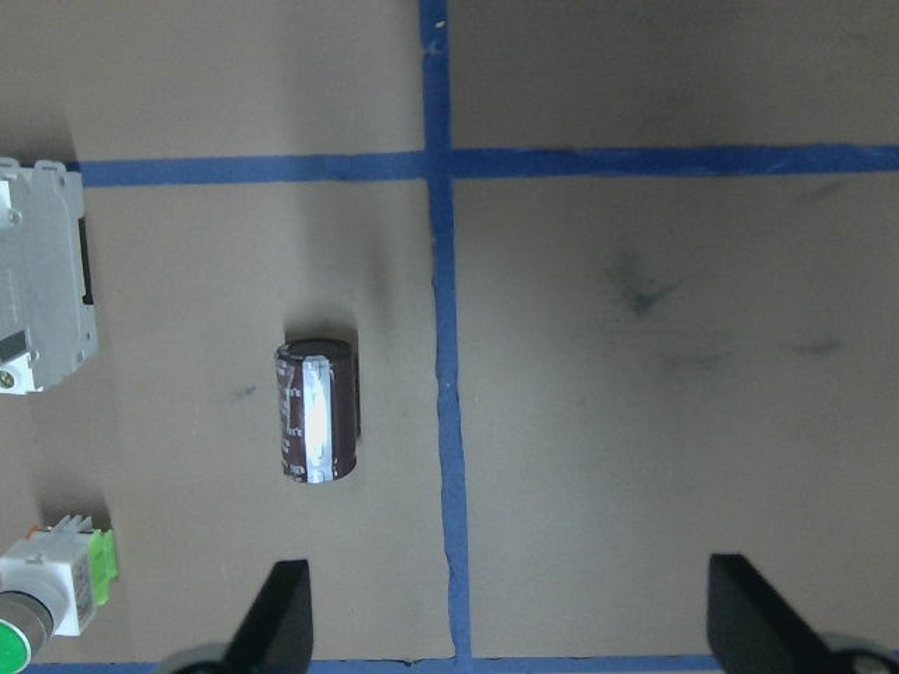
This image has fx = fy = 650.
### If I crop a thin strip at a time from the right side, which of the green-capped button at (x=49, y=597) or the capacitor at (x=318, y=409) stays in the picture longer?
The green-capped button.

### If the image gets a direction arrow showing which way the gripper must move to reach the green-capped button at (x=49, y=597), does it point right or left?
Left.

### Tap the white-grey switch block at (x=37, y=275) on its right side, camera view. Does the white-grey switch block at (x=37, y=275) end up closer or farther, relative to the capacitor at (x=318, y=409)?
Farther.

